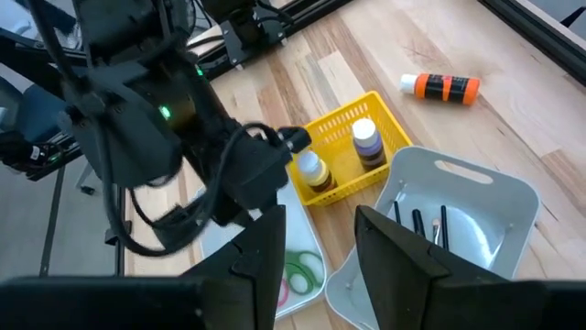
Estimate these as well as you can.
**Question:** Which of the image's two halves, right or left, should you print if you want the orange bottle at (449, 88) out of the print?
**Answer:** left

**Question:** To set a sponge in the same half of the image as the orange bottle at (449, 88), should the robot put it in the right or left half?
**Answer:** right

